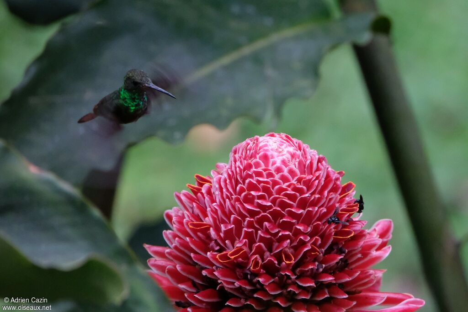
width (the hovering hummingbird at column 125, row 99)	2.4 centimeters
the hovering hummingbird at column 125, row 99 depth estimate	60.5 centimeters
